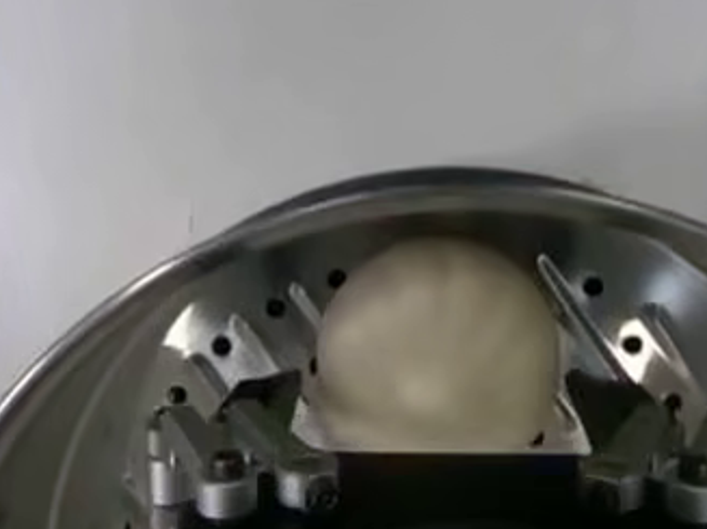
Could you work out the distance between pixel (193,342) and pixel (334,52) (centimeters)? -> 18.9 centimetres
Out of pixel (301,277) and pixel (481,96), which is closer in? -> pixel (301,277)
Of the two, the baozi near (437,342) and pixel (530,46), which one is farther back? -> pixel (530,46)
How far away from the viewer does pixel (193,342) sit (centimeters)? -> 25.1 centimetres
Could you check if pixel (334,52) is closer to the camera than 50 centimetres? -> yep
